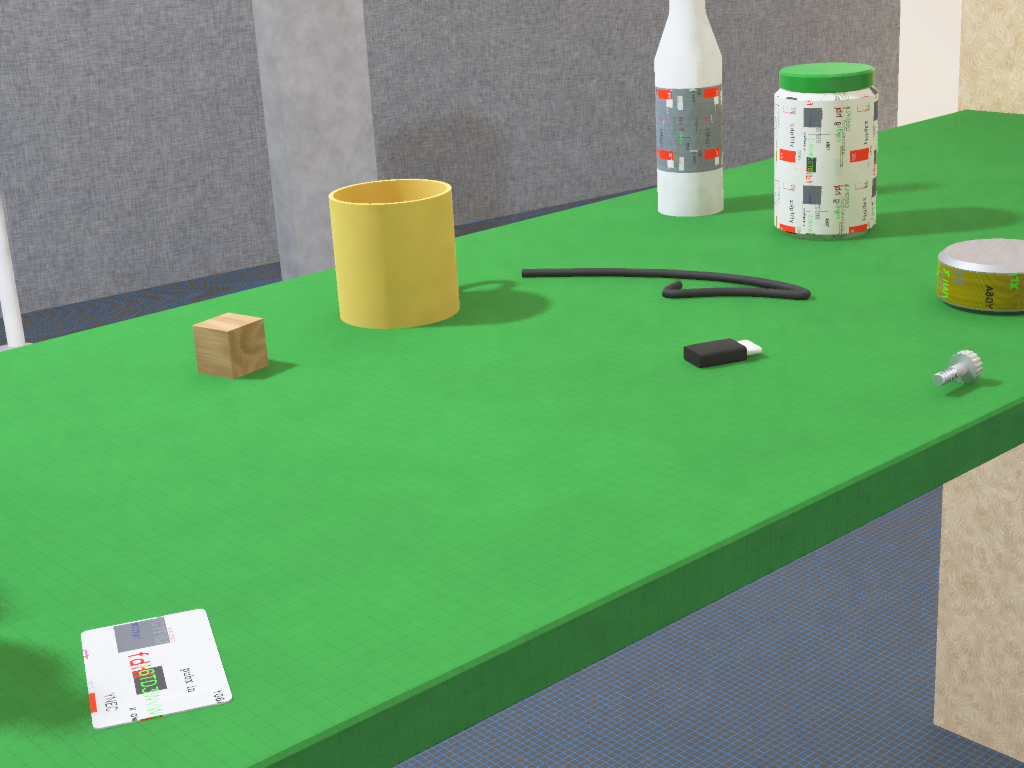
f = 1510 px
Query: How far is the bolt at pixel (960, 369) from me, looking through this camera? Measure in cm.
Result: 89 centimeters
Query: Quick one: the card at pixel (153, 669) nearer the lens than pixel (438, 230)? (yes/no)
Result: Yes
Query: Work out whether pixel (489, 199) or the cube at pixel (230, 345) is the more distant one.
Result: Pixel (489, 199)
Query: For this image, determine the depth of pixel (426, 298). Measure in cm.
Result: 108 centimeters
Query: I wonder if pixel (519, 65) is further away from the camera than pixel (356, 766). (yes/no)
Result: Yes
